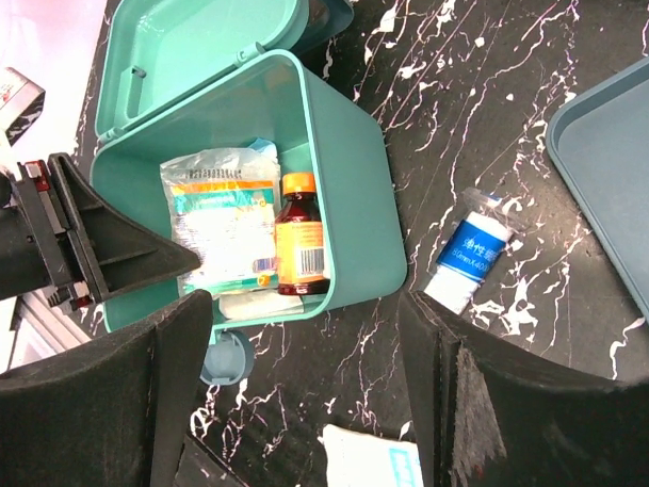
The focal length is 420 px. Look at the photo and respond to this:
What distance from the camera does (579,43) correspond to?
0.890 ft

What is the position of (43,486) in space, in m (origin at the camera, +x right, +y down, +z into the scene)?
(-0.042, 0.036, 0.061)

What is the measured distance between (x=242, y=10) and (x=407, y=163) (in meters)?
0.172

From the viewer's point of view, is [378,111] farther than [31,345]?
No

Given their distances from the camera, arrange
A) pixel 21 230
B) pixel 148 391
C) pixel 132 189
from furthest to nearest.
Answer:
1. pixel 132 189
2. pixel 21 230
3. pixel 148 391

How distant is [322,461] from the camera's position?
1.200 feet

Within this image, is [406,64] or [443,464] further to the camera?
[406,64]

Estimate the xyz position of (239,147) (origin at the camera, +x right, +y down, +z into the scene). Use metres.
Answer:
(-0.076, -0.085, 0.374)

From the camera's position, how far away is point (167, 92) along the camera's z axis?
356mm

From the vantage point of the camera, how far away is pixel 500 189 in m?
0.294

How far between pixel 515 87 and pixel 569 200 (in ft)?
0.286

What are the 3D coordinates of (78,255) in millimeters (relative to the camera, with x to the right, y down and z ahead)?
(-155, 7, 262)

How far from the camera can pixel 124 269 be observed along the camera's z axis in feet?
0.947

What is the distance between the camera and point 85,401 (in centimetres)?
6.7

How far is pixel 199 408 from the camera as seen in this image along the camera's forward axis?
17.64 inches

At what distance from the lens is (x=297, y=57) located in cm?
38.4

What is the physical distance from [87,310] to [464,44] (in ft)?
1.813

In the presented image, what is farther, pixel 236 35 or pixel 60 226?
pixel 236 35

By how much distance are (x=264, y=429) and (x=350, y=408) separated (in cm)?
10.1

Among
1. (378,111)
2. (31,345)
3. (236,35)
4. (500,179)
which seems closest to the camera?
(500,179)

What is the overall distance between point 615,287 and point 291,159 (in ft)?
0.881

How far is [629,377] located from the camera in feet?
0.827

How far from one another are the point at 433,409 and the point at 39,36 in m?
0.663
